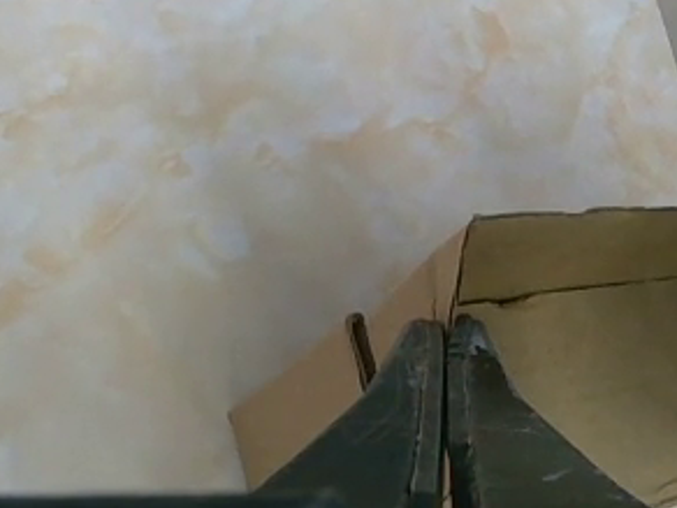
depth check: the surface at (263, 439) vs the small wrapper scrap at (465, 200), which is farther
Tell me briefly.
This photo doesn't show any small wrapper scrap.

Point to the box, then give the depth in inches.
(664, 365), 7.5 inches

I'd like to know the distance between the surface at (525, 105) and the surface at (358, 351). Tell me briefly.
Going straight from the surface at (525, 105) to the surface at (358, 351) covers 7.1 inches.

